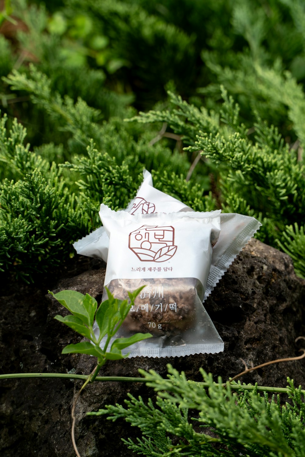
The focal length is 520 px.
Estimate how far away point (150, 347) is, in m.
0.365
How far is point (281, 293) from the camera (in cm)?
44.5
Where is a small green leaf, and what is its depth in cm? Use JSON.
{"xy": [84, 349], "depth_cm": 32.7}
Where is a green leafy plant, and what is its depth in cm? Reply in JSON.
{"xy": [103, 320], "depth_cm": 33.9}
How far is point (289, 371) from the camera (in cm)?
41.8
